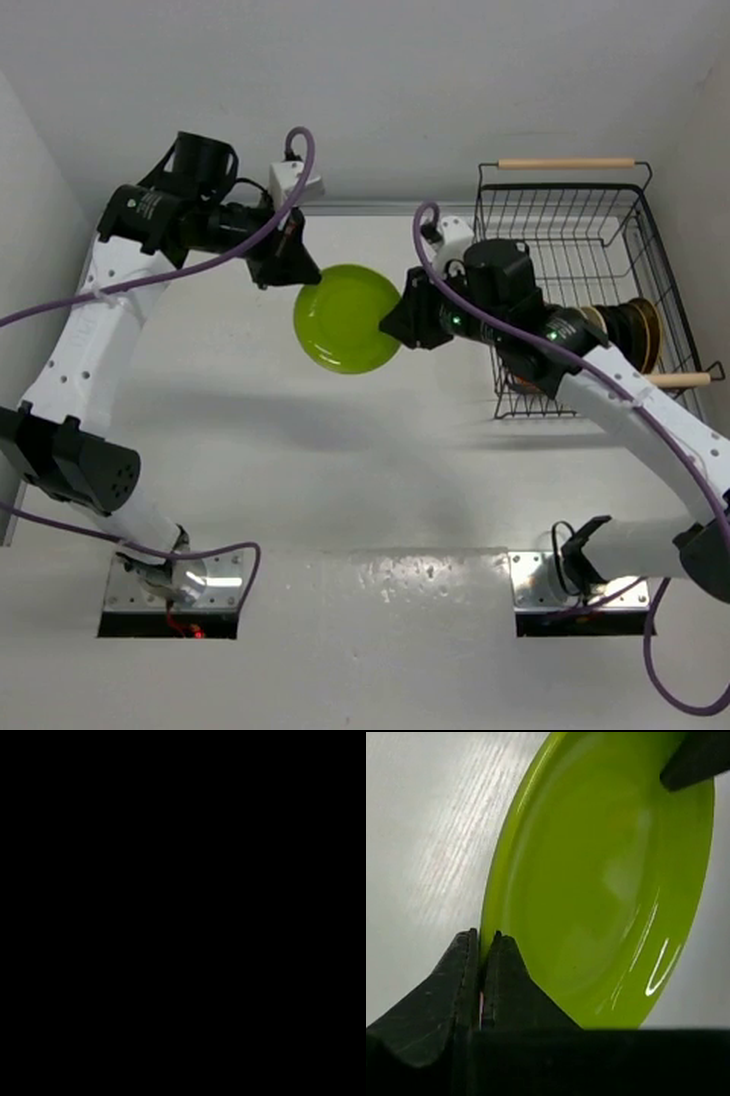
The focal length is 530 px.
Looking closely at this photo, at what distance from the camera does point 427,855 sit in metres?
0.466

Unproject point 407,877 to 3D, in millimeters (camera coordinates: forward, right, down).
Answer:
(461, -125, -32)

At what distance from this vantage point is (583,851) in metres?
0.195

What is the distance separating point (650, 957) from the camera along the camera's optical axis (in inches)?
9.40

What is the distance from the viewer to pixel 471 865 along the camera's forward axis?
1.553 feet

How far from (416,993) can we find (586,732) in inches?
4.13

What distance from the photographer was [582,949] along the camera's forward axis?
0.695ft

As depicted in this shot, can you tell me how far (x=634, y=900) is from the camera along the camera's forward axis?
23.2cm

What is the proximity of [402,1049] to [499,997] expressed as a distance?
28 mm

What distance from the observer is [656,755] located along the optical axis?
7.96 inches

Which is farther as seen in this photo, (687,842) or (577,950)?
(687,842)

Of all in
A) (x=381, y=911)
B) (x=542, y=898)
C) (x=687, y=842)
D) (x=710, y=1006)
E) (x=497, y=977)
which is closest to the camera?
(x=497, y=977)

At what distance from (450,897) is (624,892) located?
270mm

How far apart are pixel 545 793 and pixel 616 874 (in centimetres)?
6.3

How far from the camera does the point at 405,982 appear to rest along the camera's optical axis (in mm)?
454

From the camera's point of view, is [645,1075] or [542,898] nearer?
[645,1075]

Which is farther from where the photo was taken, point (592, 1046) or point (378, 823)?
point (378, 823)

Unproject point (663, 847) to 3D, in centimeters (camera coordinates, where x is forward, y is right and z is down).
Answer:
(23.1, 4.9, -2.9)

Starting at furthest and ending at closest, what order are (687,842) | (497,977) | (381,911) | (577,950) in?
(381,911), (687,842), (577,950), (497,977)

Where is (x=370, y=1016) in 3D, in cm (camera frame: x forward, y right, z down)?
(44.6, -15.1, 8.7)

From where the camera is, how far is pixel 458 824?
0.474 meters

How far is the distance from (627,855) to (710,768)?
46 millimetres

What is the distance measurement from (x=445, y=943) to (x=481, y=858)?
83 millimetres
